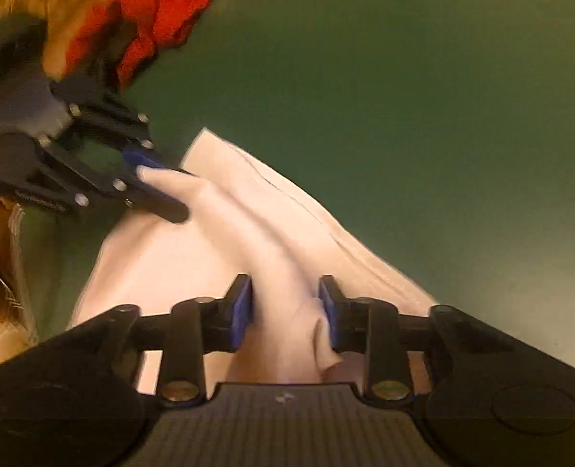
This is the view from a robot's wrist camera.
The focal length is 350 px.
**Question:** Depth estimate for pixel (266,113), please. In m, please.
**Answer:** 0.278 m

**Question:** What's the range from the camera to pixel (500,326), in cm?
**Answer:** 13.8 cm

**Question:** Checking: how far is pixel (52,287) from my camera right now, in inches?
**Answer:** 15.2 in

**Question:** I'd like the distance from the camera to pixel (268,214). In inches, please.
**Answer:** 7.7 in

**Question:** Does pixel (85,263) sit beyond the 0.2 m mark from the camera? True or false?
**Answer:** true

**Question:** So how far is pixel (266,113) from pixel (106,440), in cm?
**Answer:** 26.8 cm

